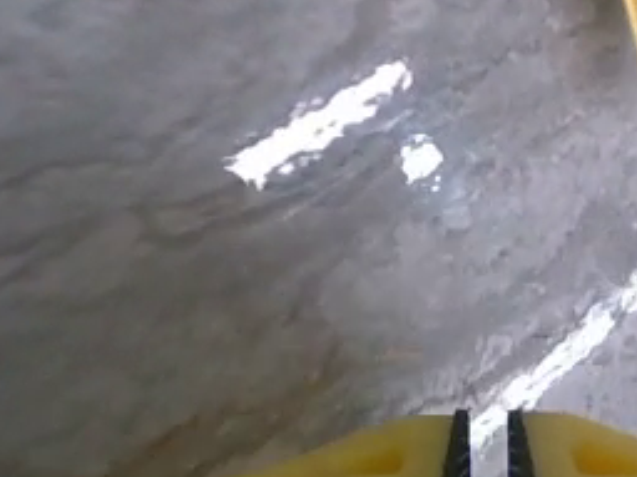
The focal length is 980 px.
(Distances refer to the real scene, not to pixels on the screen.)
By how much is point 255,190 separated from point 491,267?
0.102 feet

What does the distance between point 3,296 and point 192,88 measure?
0.022m

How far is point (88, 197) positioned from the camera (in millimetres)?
83

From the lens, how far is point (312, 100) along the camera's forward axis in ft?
0.296

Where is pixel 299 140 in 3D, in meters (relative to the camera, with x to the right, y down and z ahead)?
(-0.002, -0.009, 0.091)

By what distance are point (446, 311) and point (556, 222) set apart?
0.056ft

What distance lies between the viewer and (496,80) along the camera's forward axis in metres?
0.100

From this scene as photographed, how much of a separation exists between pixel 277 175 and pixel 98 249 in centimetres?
1.7

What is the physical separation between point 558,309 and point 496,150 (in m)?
0.024

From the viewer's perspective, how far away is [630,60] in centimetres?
11.0

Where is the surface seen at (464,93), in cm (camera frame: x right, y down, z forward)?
(1.5, -1.5, 9.9)

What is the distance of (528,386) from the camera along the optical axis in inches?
4.59

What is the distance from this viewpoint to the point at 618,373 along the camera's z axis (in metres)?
0.125

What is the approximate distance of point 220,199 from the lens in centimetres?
8.9

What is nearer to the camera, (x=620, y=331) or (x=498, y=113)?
(x=498, y=113)

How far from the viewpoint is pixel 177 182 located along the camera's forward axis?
0.087 meters

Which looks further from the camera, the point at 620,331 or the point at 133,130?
the point at 620,331

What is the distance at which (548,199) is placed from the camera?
10.9 centimetres

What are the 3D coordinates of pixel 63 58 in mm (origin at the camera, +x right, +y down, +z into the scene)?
(-20, -14, 78)
